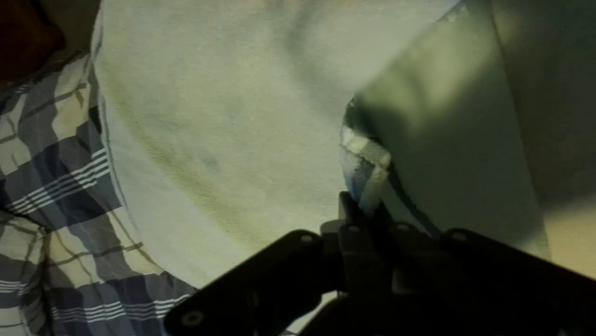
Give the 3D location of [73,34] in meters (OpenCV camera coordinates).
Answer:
(-1.027, -0.614, 1.546)

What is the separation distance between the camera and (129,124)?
0.394 metres

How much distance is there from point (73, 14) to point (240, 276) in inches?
72.94

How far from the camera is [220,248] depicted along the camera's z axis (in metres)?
0.382

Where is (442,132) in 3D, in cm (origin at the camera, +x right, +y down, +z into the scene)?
(9.0, -2.4, 21.6)

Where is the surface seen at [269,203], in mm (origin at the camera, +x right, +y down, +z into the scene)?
(-31, 33, 339)

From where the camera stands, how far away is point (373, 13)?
0.263 m

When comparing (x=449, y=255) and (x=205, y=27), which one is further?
(x=205, y=27)

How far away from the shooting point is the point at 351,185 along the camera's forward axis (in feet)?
0.513

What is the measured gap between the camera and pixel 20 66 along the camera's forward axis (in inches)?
60.83

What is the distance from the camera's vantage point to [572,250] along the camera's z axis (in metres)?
0.242

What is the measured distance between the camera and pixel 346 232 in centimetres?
12.6

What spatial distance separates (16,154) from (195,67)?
59.6 centimetres

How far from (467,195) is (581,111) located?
9.0 cm

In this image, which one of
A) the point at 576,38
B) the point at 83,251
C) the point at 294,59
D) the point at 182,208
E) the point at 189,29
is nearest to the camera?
the point at 576,38

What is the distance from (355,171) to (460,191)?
0.351 ft

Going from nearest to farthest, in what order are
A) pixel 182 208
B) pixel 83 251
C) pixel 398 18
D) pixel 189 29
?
pixel 398 18, pixel 189 29, pixel 182 208, pixel 83 251

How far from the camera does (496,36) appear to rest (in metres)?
0.224

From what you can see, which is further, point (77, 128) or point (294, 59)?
point (77, 128)

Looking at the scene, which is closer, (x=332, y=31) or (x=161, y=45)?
(x=332, y=31)

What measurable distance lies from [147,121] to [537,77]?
1.184 ft

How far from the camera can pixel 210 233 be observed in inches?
15.01

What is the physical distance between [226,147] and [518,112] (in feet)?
0.826
